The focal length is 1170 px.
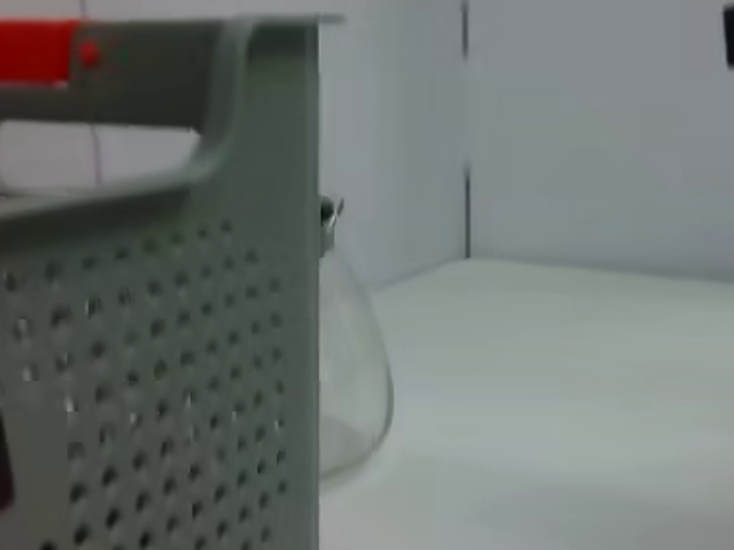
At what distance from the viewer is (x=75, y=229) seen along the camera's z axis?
0.258 meters

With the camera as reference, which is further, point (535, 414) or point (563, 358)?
point (563, 358)

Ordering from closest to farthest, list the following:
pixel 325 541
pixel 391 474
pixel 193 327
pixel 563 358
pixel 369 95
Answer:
pixel 193 327 → pixel 325 541 → pixel 391 474 → pixel 563 358 → pixel 369 95

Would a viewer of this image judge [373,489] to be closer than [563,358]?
Yes

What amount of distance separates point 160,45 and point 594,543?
23.9 centimetres

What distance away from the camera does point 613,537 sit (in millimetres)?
440

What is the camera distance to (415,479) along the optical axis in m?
0.501

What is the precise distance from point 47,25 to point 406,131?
0.457 m

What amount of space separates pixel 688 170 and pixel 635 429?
0.363 meters

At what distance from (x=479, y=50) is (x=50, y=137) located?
42.4 centimetres

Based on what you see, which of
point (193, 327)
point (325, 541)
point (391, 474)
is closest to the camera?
point (193, 327)

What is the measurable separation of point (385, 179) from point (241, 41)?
0.557 metres

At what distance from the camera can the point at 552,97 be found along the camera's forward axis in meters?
0.899

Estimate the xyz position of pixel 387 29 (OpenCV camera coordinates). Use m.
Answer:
(0.014, -0.174, 0.832)

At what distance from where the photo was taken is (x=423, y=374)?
2.131 feet

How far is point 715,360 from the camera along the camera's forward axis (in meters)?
0.657

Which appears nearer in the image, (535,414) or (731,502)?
(731,502)

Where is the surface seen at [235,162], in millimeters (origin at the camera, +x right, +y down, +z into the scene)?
(-34, -29, 306)

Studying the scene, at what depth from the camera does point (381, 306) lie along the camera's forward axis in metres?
0.809

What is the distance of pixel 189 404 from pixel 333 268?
194 millimetres

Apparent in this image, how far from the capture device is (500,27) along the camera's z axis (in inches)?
35.77

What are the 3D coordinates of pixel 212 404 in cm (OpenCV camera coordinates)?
(-4.0, 3.4, 30.8)

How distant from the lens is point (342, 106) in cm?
79.6
